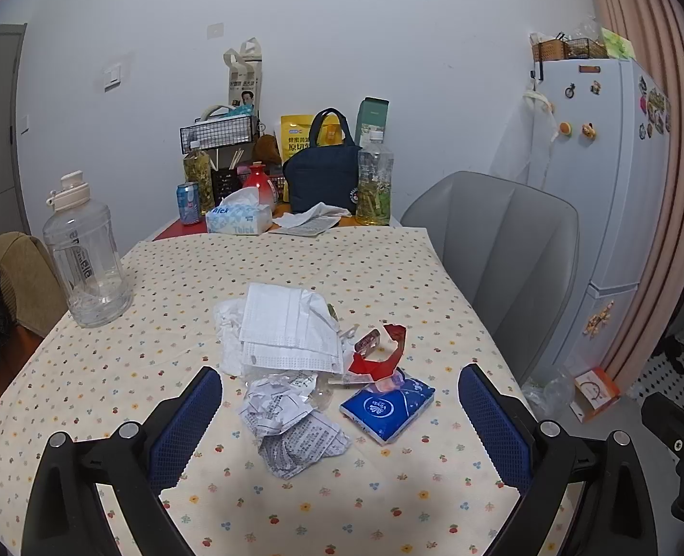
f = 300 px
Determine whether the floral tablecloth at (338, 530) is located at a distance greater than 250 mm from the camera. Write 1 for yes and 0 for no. 0
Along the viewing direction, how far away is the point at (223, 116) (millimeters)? 814 mm.
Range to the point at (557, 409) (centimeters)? 79.6 cm.
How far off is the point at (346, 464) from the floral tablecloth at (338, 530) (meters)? 0.060 m.
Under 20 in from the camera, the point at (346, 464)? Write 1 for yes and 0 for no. 1
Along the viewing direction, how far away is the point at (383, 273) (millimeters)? 491 mm.
